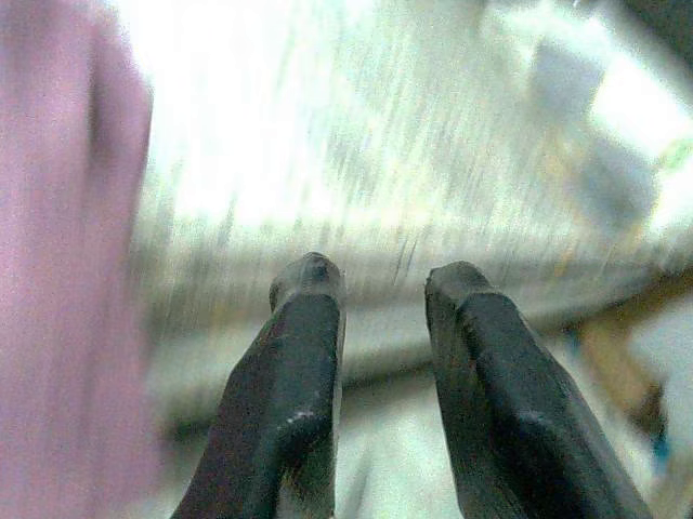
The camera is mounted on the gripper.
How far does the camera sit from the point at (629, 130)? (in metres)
0.793 metres or so.
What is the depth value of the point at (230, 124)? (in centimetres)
The camera is 27.5 centimetres from the point at (230, 124).
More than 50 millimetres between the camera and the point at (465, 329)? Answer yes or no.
yes
